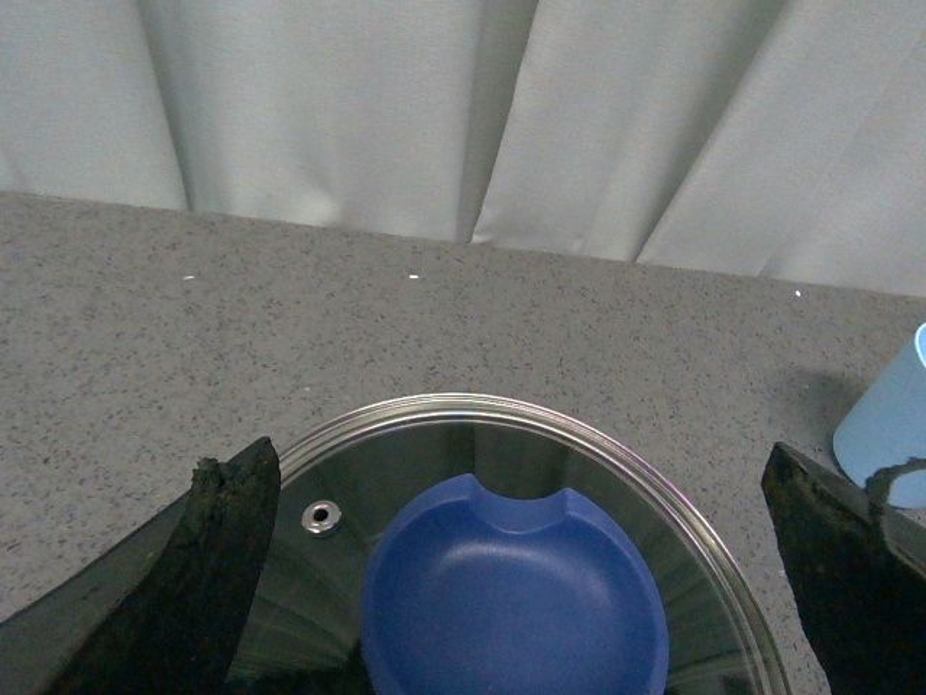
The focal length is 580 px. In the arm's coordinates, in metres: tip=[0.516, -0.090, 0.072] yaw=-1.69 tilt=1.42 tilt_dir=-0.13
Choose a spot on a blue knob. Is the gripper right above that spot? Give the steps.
Blue knob: pixel (512, 607)
Going straight down, the gripper lands at: (497, 539)
Offset right in the picture ≈ 0.003 m
Offset up in the picture ≈ -0.012 m
Picture right, in the arm's axes = (cos(yaw), sin(yaw)) = (cos(-1.69), sin(-1.69)) = (-0.119, -0.993)
Picture up, in the arm's axes = (-sin(yaw), cos(yaw)) = (0.993, -0.119)
Move = offset right * picture right + offset up * picture up = 0.003 * (-0.119, -0.993) + (-0.012) * (0.993, -0.119) = (-0.012, -0.002) m
Goal = tip + move = (0.516, -0.090) + (-0.012, -0.002) = (0.504, -0.092) m
Distance to move = sqrt((-0.012)^2 + (-0.002)^2) = 0.012 m
Lined up (within 0.02 m)? 0.012 < 0.02, so yes
